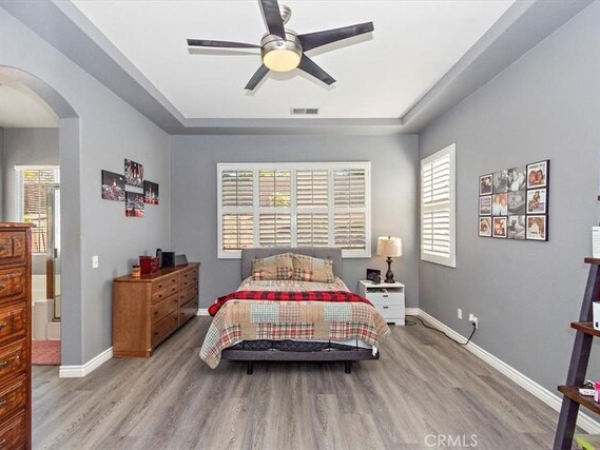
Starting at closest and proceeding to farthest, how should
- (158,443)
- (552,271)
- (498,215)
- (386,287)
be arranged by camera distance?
(158,443) → (552,271) → (498,215) → (386,287)

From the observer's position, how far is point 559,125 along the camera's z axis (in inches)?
104

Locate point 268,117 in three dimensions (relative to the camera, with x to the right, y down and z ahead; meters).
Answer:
(-0.49, -1.63, 4.95)

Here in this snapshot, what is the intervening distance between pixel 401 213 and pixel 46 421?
5064mm

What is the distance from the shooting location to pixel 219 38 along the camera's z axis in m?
2.93

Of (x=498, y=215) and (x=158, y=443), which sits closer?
(x=158, y=443)

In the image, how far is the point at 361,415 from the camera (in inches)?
100

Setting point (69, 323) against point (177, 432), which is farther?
point (69, 323)

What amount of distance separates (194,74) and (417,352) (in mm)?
4017

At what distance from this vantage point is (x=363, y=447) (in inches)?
86.1

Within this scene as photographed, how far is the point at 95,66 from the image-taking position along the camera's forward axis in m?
3.07

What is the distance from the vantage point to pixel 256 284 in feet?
14.6

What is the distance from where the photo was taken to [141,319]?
11.8 ft

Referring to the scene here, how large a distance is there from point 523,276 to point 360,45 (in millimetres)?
2592

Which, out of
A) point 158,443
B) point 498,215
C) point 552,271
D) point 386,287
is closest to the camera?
point 158,443

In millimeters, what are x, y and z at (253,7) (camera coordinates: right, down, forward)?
(-360, -1671, 2503)

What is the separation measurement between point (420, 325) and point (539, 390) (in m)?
2.12

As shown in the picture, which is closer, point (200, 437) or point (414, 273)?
point (200, 437)

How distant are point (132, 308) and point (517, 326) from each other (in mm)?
3918

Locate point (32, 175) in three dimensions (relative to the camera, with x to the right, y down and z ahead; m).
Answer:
(-4.09, -0.76, 4.84)

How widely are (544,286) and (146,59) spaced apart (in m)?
4.20

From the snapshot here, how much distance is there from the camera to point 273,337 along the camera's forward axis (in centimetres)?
315

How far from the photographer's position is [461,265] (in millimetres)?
4123
